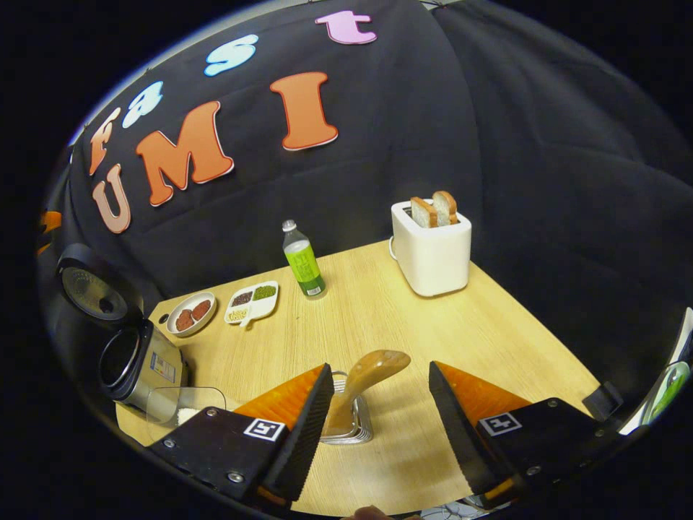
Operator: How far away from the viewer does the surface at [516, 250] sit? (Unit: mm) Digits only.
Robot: 597
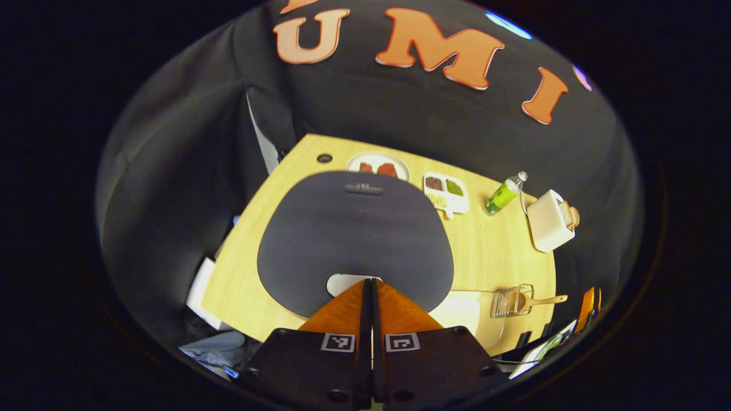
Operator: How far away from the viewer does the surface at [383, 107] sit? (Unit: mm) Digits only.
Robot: 536
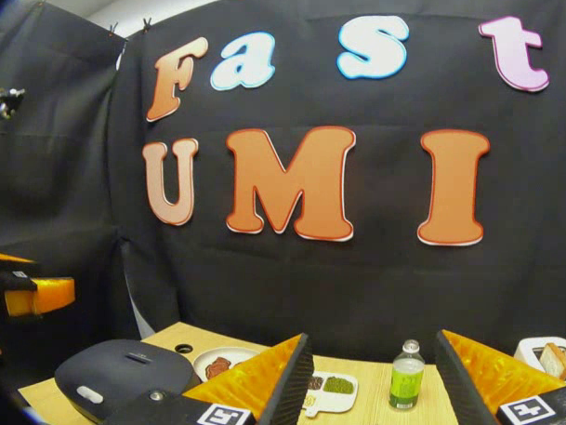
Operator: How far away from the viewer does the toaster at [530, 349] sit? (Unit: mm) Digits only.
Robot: 339
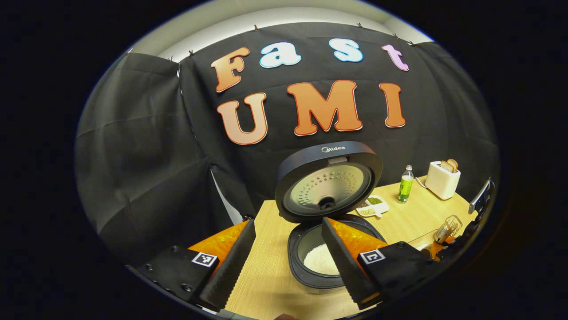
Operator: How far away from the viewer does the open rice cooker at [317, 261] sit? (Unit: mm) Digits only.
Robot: 295
